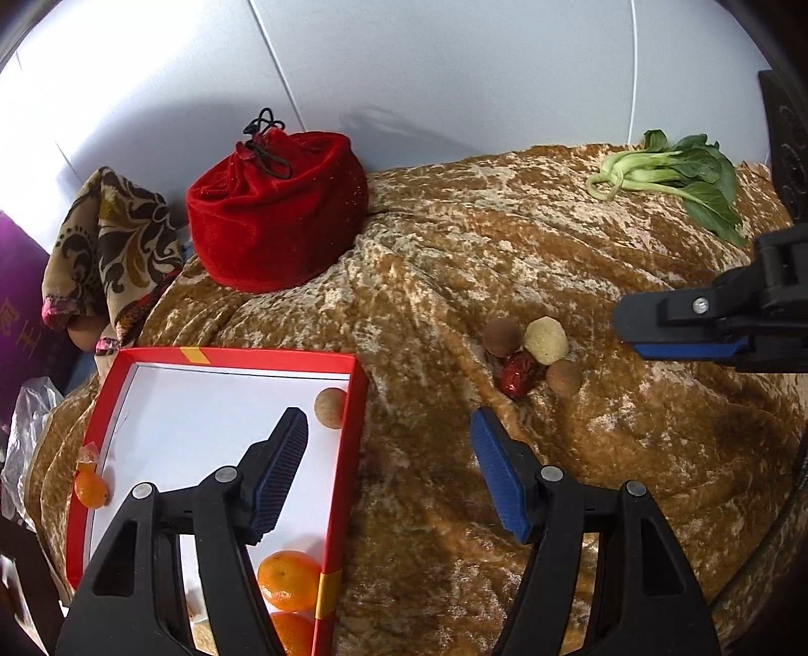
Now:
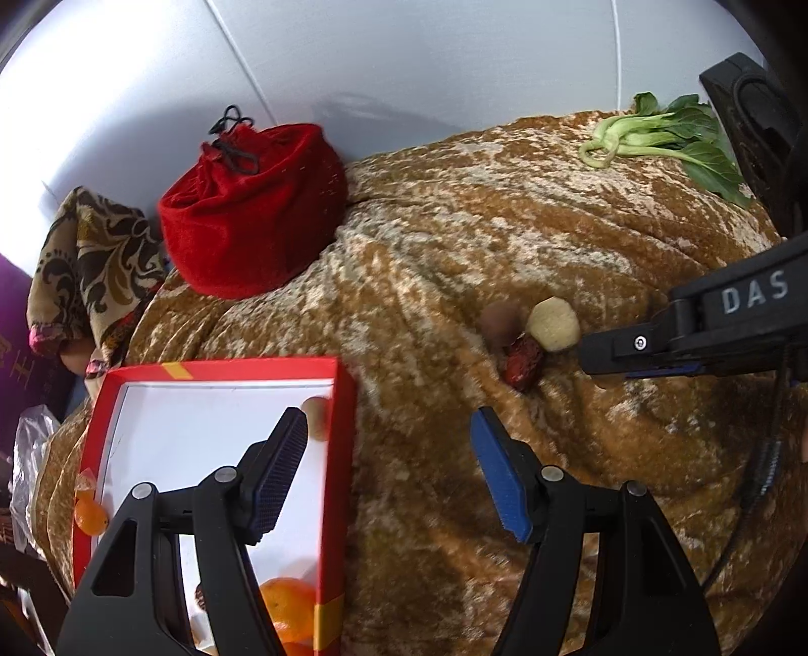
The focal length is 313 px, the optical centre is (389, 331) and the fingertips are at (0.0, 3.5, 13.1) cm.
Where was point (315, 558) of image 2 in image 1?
[321, 536]
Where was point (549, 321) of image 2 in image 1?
[541, 337]
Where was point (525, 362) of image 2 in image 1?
[519, 374]
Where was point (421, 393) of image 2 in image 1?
[425, 392]
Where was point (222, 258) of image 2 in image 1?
[247, 254]
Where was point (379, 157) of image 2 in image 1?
[398, 171]
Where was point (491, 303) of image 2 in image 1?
[493, 318]
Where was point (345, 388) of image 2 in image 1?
[359, 383]
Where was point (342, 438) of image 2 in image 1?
[353, 427]
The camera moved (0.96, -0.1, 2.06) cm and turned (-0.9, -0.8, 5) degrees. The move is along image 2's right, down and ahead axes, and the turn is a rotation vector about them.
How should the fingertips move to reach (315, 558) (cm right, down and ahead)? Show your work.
Match in image 1: (321, 536)
Lens distortion: too large to triangulate
Depth ≈ 11.8 cm
Right of the camera ≈ -3.5 cm
Down from the camera ≈ 11.0 cm
From the fingertips = (right, down, depth) - fingertips = (-3.5, 11.0, 11.8) - (0.0, 3.5, 13.1) = (-3.5, 7.5, -1.3) cm
Would closing now pinch that exact spot? no
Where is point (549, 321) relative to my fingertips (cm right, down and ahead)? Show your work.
Match in image 1: (541, 337)
Lens distortion: small
Without the rotation = (541, 337) rotated by (0.9, 0.8, -5) degrees = (546, 319)
Parallax in x = 546 - 549 = -3 px, too small to triangulate
Depth ≈ 14.6 cm
Right of the camera ≈ 8.3 cm
Down from the camera ≈ -0.5 cm
From the fingertips = (right, down, depth) - fingertips = (8.3, -0.5, 14.6) - (0.0, 3.5, 13.1) = (8.3, -4.0, 1.5) cm
Would closing now pinch that exact spot? no
